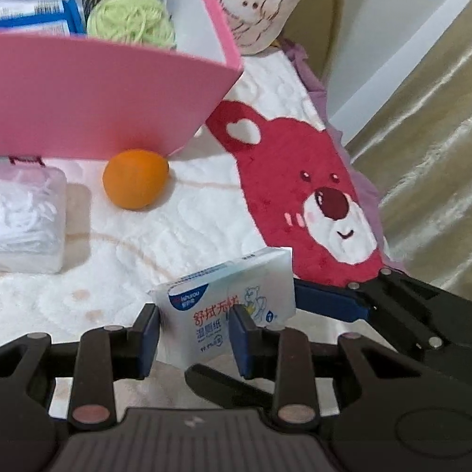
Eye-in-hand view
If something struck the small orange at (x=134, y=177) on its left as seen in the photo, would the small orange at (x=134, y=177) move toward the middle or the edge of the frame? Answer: the middle
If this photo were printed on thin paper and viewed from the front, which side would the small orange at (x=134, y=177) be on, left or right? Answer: left
